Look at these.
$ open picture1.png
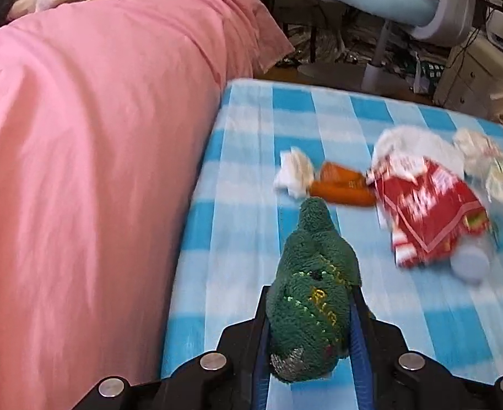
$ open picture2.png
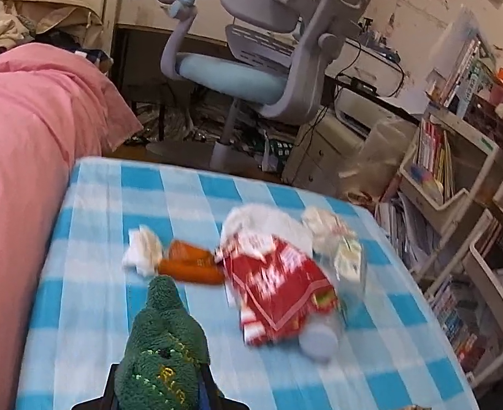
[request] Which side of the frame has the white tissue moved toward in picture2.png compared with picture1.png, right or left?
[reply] left
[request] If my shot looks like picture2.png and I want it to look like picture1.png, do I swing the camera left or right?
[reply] left
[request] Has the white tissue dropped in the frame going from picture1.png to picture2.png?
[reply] yes
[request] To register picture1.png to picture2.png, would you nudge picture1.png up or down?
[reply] down
